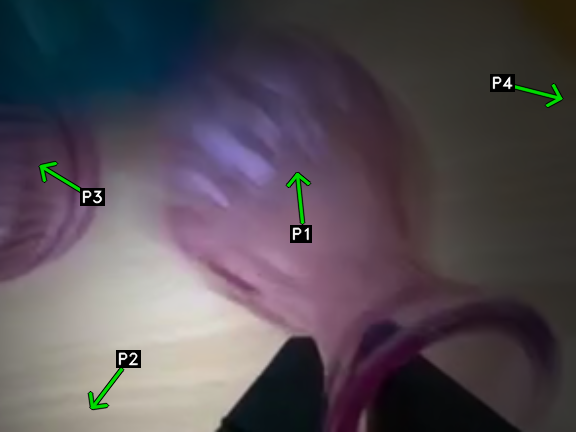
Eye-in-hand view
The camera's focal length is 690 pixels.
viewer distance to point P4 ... 18cm
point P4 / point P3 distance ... 13cm
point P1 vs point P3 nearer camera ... point P1
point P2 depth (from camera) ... 21cm
